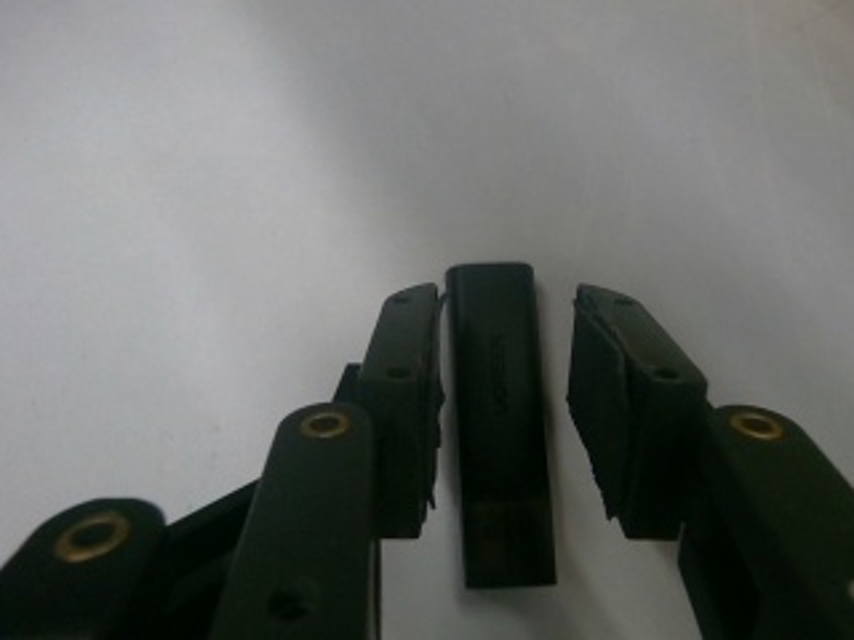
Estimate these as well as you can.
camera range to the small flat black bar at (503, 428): 11 cm
